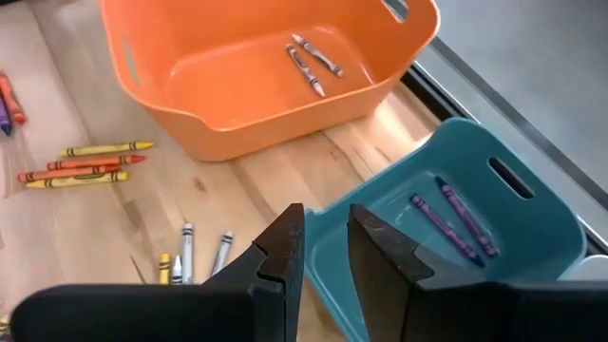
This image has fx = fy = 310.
[request] Which way should the camera turn, right or left, for the yellow-brown crayon @ column 165, row 256 to still be visible after whatever is at the centre of the current view has left the frame?
(a) left (b) right
[reply] a
[request] Going from the top of the image toward the bottom, which do you get to later: the yellow-brown crayon @ column 165, row 256 or the yellow crayon @ column 136, row 145?
(a) the yellow-brown crayon (b) the yellow crayon
[reply] a
[request] Is the yellow crayon @ column 136, row 145 in the direction the gripper goes when it moves left in the camera image?
(a) yes (b) no
[reply] a
